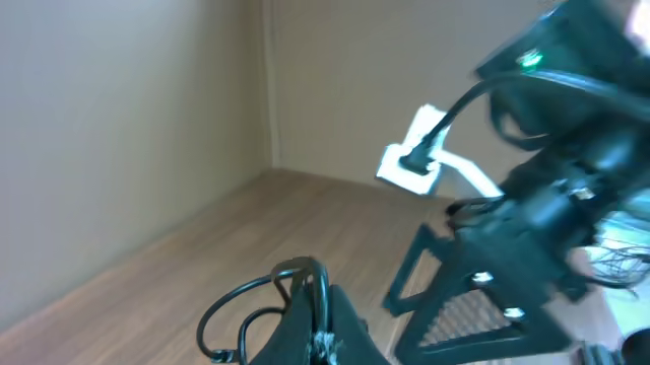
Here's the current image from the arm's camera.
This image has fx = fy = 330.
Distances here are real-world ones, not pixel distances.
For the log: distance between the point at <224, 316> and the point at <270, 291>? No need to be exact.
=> ~3in
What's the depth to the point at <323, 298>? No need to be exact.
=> I'd say 3in.
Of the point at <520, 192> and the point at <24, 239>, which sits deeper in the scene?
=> The point at <24, 239> is the more distant one.
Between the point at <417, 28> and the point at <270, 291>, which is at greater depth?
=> The point at <417, 28>, by depth.
